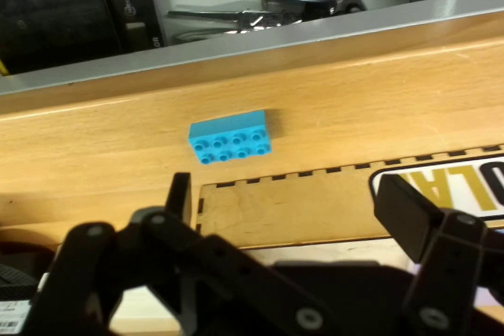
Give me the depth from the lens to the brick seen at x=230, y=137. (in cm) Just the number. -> 28.6
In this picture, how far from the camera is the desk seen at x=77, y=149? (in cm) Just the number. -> 33.9
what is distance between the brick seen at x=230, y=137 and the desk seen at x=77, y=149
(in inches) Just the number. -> 6.3
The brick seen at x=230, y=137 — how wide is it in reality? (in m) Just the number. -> 0.038
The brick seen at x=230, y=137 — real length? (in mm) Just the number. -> 66
